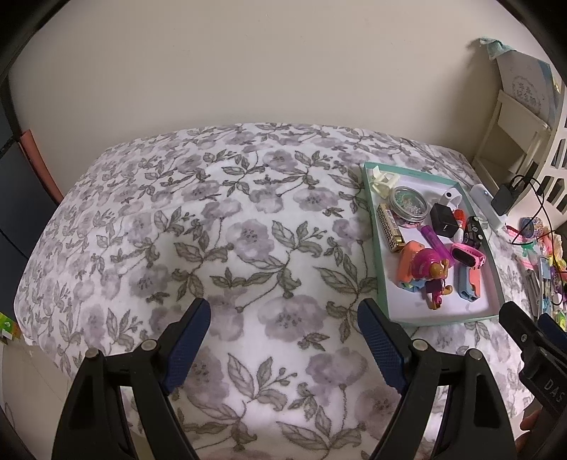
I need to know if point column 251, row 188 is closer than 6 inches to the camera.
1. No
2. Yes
1
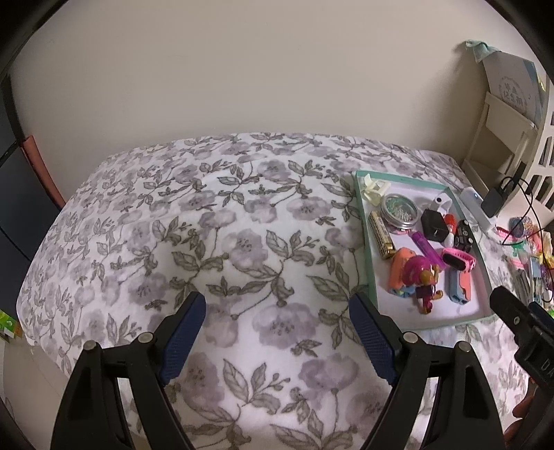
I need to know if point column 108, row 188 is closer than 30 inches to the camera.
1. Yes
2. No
1
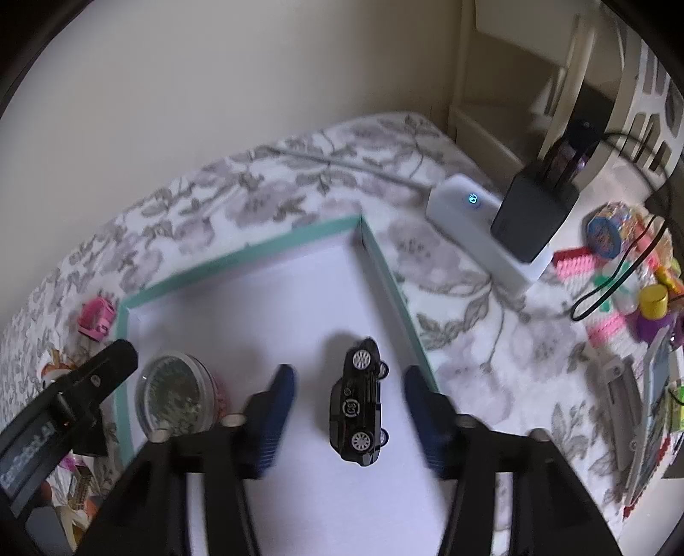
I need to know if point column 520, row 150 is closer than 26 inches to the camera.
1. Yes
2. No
1
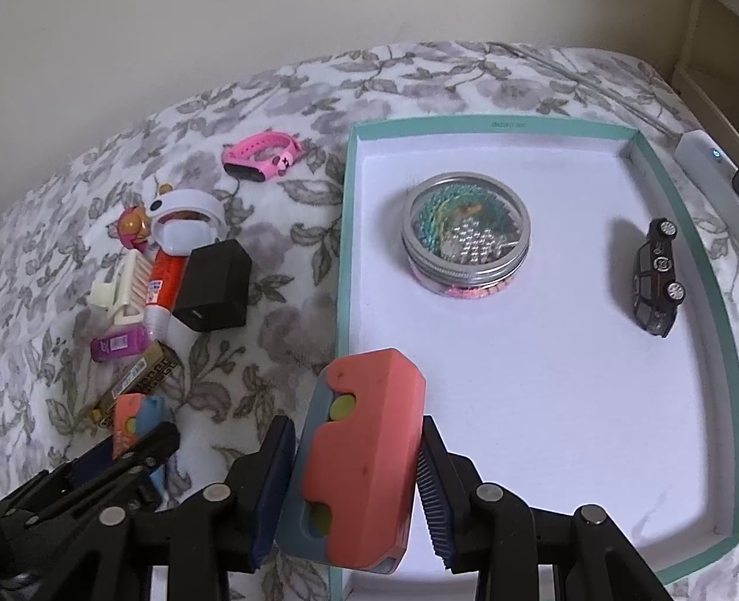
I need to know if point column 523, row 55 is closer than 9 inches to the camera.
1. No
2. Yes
1
